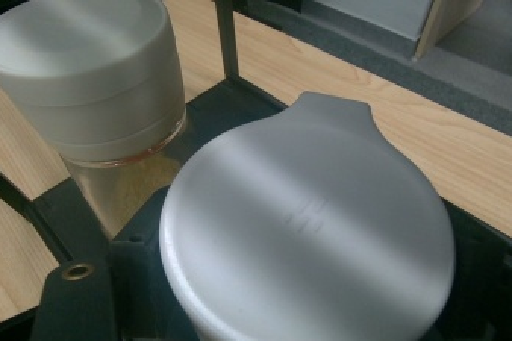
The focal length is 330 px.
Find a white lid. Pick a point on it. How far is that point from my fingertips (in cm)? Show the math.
Where the fingertips would meet: at (289, 201), depth ≈ 11.2 cm
White lid: at (309, 250), depth ≈ 7.1 cm
Forward = object depth − fingertip depth = 7.1 − 11.2 = -4.1 cm
Right of the fingertips ≈ 0.1 cm
Down from the fingertips ≈ 0.8 cm
Distance = √(forward² + right² + down²) = √((-4.1)² + 0.1² + 0.8²) = 4.2 cm
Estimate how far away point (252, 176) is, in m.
0.083
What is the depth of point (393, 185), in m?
0.081
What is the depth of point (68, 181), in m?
0.267
